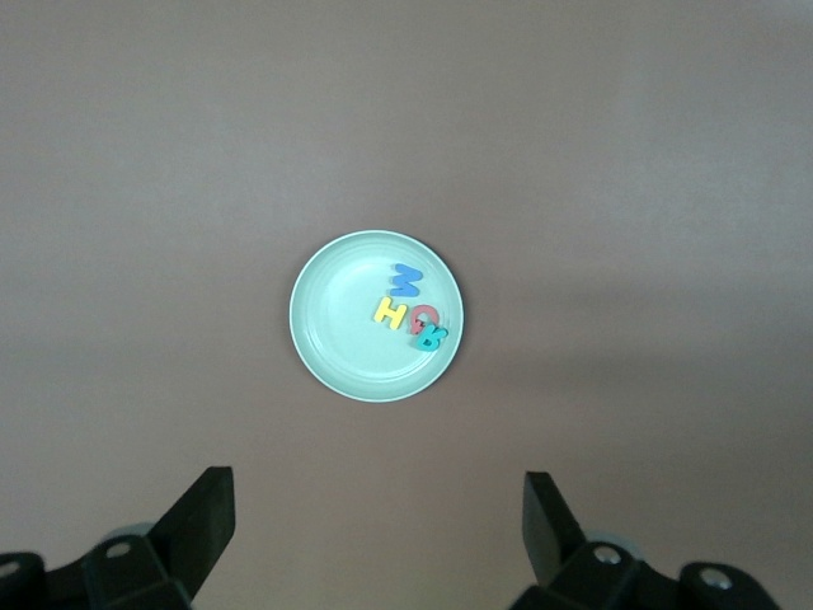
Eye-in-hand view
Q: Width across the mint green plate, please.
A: approx. 7.8 inches
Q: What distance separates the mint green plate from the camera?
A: approx. 23.3 inches
